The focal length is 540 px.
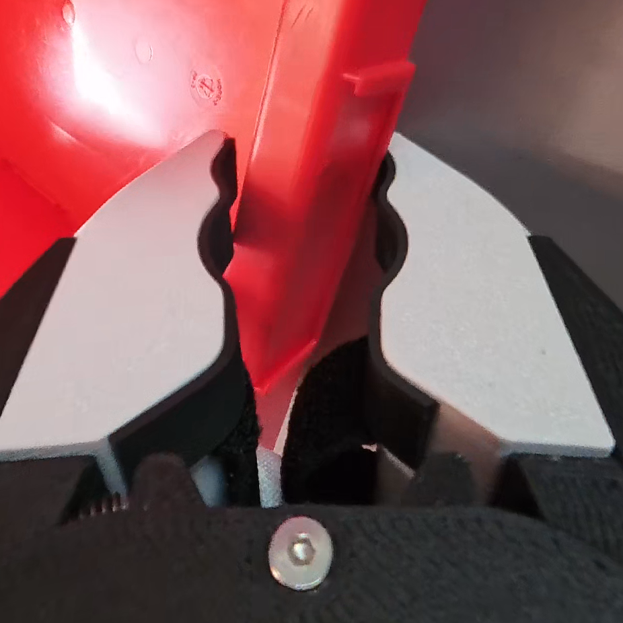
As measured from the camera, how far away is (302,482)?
18.4cm

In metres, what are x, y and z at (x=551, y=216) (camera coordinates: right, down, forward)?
(0.056, -0.023, 0.124)

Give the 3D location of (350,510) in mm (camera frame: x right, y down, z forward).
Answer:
(4, 18, 59)

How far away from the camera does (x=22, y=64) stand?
22.1 centimetres

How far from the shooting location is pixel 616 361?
7.5 centimetres

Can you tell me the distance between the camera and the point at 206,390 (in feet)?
0.24

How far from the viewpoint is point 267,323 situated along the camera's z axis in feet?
0.41

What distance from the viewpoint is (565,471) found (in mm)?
66

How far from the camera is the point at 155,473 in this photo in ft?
0.21

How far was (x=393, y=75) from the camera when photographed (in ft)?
0.31

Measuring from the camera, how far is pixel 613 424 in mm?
69
